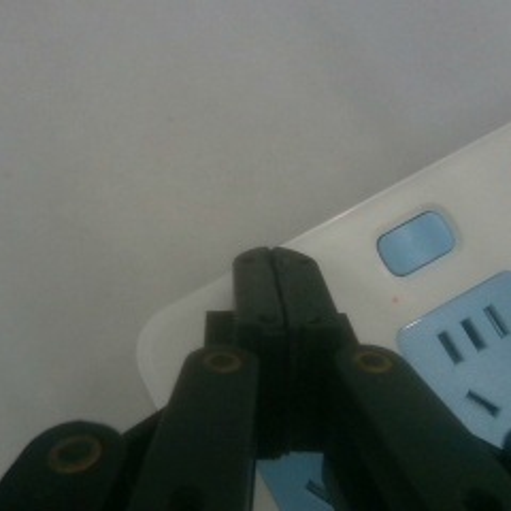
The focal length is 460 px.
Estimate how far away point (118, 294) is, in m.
0.142
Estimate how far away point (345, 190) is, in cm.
14.4
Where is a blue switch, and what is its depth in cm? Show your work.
Location: (420, 241)
Edge pixels: (383, 261), (447, 226)
Span in the image = √((447 - 383)² + (261 - 226)²) = 73 px
Physical span ≈ 1.8 cm
Depth = focal length × physical span / span in the image = 460 × 1.8 / 73 = 11.3 cm
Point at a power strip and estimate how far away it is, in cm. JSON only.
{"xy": [501, 267], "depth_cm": 11.0}
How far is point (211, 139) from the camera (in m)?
0.148
